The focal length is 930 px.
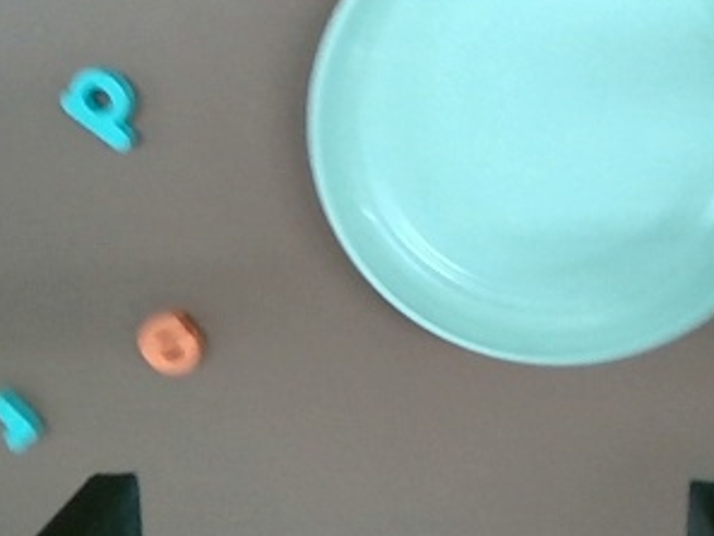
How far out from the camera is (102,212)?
1.382ft

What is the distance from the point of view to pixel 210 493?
0.47 metres

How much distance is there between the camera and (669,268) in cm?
38.7

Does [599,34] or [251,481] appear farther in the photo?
[251,481]

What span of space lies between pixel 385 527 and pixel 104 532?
1.089ft

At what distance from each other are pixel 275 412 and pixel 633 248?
0.591ft

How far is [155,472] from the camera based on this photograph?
1.532 ft

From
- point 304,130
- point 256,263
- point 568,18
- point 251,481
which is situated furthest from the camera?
point 251,481

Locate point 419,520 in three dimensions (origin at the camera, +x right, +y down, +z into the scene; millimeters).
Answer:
(31, 119, 459)

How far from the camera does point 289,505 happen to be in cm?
46.5

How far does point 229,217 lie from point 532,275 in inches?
5.26

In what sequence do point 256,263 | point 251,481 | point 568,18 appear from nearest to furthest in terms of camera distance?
point 568,18
point 256,263
point 251,481

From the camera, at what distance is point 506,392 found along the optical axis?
0.43 metres

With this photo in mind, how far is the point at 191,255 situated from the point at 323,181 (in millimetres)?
82

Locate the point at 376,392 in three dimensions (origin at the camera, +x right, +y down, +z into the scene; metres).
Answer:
(0.010, 0.056, 0.437)

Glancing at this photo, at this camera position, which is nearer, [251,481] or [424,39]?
[424,39]

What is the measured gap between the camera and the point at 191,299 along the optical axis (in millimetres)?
431

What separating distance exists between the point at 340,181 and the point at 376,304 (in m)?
0.07

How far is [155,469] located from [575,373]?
20.3cm

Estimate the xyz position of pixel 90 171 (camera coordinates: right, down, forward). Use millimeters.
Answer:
(-113, -42, 415)

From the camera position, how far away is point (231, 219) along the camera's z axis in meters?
0.41

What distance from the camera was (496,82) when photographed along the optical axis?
0.37 metres

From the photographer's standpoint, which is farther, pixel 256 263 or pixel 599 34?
pixel 256 263
